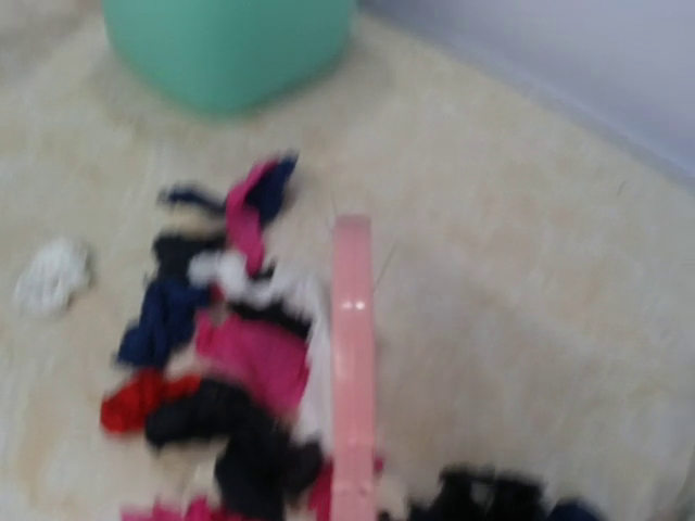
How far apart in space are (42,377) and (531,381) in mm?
288

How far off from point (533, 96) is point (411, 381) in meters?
0.337

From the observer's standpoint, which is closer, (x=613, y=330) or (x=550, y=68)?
(x=613, y=330)

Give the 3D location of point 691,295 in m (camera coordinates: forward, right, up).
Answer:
(0.383, 0.268, -0.027)

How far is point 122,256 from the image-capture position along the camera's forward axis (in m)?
0.344

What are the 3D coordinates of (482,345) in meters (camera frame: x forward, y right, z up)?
(0.337, 0.087, -0.053)

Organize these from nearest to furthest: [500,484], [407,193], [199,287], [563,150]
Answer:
[500,484] → [199,287] → [407,193] → [563,150]

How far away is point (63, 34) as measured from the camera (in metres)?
0.490

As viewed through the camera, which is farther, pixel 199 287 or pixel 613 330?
pixel 613 330

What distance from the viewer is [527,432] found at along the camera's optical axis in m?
0.305

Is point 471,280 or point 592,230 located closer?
point 471,280

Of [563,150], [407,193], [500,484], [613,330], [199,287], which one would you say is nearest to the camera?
[500,484]

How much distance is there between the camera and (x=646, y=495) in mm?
287

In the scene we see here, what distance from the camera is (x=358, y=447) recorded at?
11.8 centimetres

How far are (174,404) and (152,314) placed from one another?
0.067 meters

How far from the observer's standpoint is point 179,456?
0.274 m

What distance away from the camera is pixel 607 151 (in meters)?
0.474

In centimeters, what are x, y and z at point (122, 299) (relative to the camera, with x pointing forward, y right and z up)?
(32.5, -13.5, -2.3)

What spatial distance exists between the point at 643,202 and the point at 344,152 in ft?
0.850

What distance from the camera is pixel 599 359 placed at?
13.39 inches

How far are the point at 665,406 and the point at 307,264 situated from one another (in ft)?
0.828

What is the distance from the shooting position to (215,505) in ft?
0.820

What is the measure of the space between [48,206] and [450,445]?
30.8 centimetres
